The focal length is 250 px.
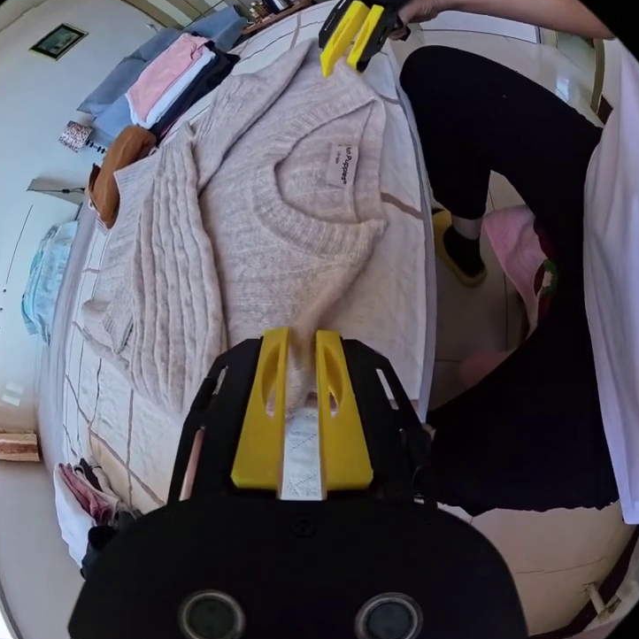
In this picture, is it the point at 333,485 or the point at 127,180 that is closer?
the point at 333,485

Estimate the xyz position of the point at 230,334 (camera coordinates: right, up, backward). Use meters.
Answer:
(-0.084, -0.013, -0.227)

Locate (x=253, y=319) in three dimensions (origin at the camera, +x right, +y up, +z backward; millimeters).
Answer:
(-60, 1, -221)

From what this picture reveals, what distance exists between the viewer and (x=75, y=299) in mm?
663

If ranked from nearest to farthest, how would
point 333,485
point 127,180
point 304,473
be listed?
point 333,485, point 304,473, point 127,180

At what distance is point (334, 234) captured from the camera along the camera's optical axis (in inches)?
8.36

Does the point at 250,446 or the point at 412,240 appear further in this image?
the point at 412,240

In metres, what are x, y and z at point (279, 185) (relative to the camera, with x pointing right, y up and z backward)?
(-0.040, 0.145, -0.246)

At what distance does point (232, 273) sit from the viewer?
0.24 meters

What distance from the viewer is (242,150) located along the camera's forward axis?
28.4 cm

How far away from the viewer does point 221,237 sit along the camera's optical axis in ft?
0.85

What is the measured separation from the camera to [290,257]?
0.723 ft

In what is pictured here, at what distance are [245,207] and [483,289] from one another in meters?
0.78

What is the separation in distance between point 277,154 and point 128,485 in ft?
1.85

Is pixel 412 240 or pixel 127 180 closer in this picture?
pixel 412 240

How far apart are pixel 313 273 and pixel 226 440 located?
0.536 ft

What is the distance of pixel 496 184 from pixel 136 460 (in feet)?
4.51

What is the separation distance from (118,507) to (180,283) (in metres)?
0.42

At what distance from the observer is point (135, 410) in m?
0.30

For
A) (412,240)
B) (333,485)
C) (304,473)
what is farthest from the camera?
(412,240)

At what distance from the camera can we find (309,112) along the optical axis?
0.26 metres

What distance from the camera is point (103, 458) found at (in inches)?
13.71

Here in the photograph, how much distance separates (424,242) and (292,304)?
15.8cm
